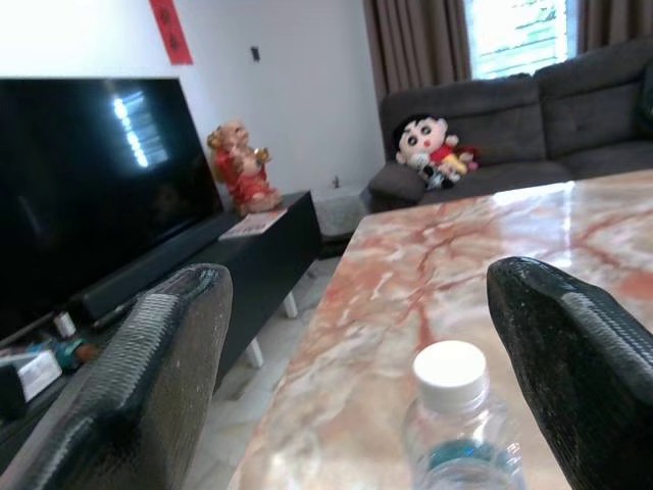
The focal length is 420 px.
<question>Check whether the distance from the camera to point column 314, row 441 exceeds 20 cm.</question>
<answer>Yes</answer>
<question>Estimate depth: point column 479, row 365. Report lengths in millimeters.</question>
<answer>The depth is 165 mm.</answer>
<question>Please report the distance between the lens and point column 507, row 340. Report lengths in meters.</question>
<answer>Roughly 0.094 m.</answer>
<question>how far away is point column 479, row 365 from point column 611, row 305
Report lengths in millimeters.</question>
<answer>Just about 105 mm.</answer>
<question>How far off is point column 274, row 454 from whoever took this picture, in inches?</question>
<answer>About 12.6 in.</answer>
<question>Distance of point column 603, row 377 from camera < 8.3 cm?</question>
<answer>Yes</answer>
